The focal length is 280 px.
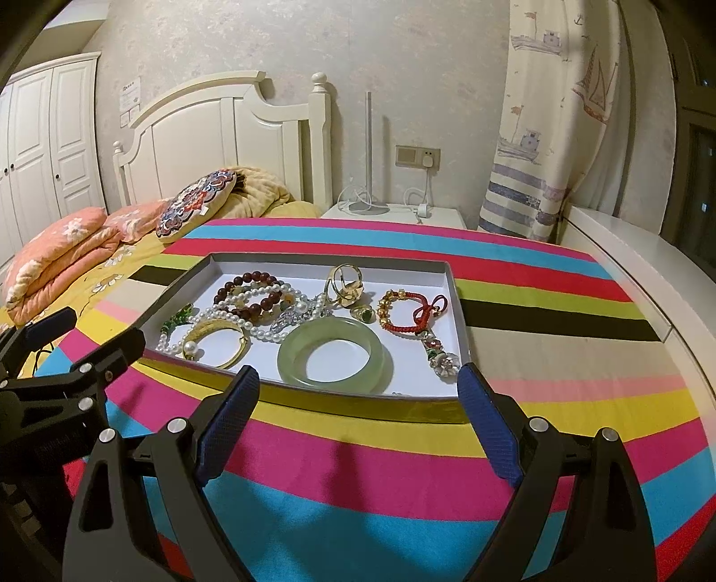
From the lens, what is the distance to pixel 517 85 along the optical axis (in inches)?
20.64

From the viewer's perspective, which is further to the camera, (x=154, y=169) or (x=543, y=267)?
(x=154, y=169)

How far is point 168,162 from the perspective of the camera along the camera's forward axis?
112.0 cm

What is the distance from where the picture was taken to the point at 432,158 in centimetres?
95.8

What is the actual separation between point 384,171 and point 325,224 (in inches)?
27.26

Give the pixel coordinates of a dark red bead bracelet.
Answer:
(250, 291)

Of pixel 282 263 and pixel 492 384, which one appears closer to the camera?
pixel 492 384

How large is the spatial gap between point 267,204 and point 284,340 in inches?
36.60

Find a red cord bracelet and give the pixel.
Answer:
(409,309)

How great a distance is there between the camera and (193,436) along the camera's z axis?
0.209 ft

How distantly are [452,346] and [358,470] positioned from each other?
0.402ft

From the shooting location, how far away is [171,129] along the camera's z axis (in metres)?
1.00

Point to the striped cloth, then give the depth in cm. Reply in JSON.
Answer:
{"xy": [559, 322], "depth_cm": 24.3}

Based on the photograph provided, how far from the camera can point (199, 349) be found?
21.6 cm

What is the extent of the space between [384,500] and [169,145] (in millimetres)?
1676

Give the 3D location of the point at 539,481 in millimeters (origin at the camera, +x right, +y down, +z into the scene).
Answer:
(45, 46, 46)

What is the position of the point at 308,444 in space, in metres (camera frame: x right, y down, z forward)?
(-0.032, 0.092, 0.154)

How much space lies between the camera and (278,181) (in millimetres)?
1051

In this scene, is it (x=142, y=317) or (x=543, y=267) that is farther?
(x=543, y=267)

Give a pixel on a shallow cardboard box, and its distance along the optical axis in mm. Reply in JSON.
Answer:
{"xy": [188, 277], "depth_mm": 276}

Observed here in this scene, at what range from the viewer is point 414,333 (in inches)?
9.16

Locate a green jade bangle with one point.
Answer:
(335, 356)

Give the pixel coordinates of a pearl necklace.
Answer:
(268, 335)
